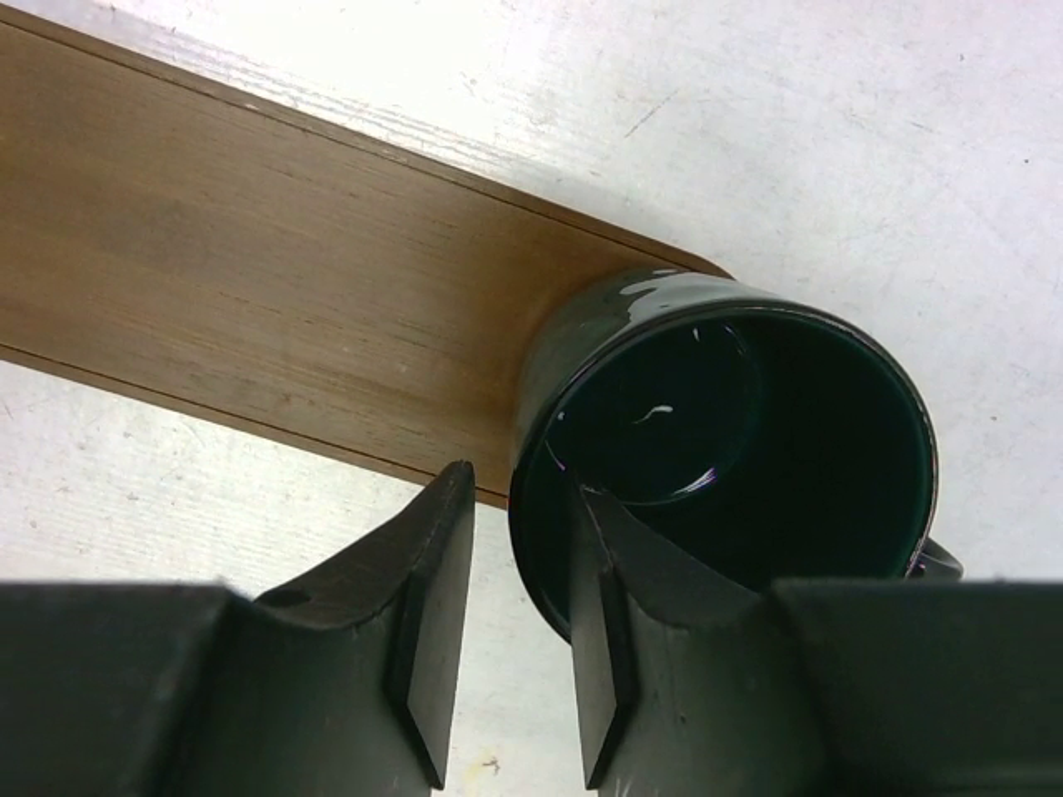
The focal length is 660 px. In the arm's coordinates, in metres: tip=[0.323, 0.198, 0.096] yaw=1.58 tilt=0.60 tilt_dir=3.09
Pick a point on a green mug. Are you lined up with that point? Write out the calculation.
Green mug: at (739, 415)
Where the gripper would land if it went straight down: (515, 478)
Offset right in the image ~ 0.077 m
Offset up in the image ~ -0.006 m, after correcting for the viewing angle (in raw pixels, the point is above the landing spot)
Image right, in the arm's axes = (cos(yaw), sin(yaw)) = (cos(1.58), sin(1.58)) = (-0.009, 1.000)
Image up, in the arm's axes = (-sin(yaw), cos(yaw)) = (-1.000, -0.009)
Move = offset right * image right + offset up * image up = 0.077 * (-0.009, 1.000) + (-0.006) * (-1.000, -0.009) = (0.005, 0.077) m
New position = tip + move = (0.323, 0.198) + (0.005, 0.077) = (0.328, 0.275) m
Distance to move = sqrt(0.005**2 + 0.077**2) = 0.077 m
Lined up (within 0.02 m)? 0.077 >= 0.02, so no
